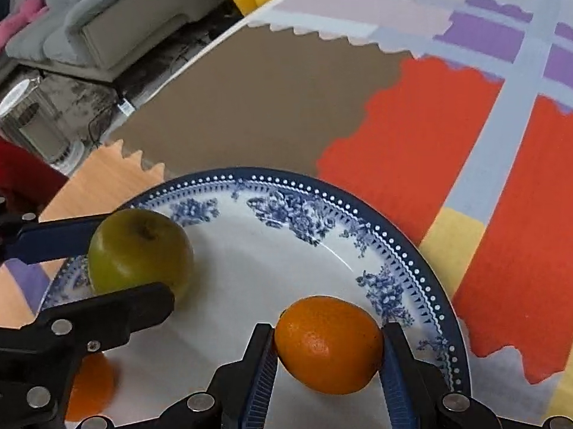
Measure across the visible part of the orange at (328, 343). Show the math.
Real span ≈ 3.1 cm
Endpoints: (311, 388), (345, 301)
Span in pixels = √((345 - 311)² + (388 - 301)²) = 93 px
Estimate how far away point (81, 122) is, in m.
1.53
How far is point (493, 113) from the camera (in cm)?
20.4
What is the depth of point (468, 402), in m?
0.07
